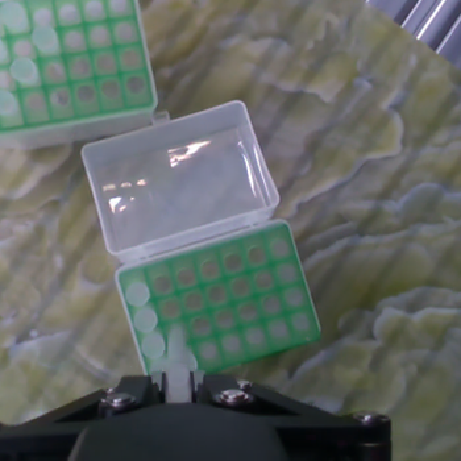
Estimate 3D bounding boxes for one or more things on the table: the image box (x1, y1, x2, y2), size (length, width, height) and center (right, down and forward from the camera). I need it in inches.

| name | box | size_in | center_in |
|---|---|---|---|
| green pipette tip box | [82, 101, 321, 373] | [6.9, 5.6, 5.3] | [-1.1, 0.1, 18.3] |

